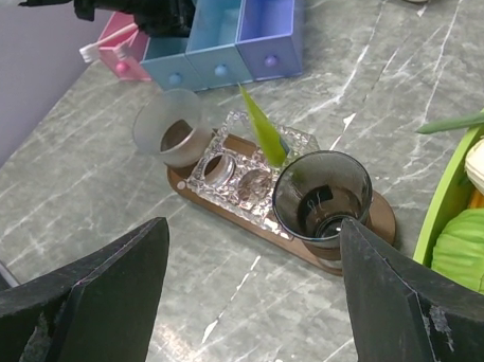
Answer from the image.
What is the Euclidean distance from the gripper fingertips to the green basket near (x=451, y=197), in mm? 284 mm
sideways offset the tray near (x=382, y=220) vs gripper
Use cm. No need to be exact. 12 cm to the right
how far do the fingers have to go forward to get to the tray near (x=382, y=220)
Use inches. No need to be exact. 6 in
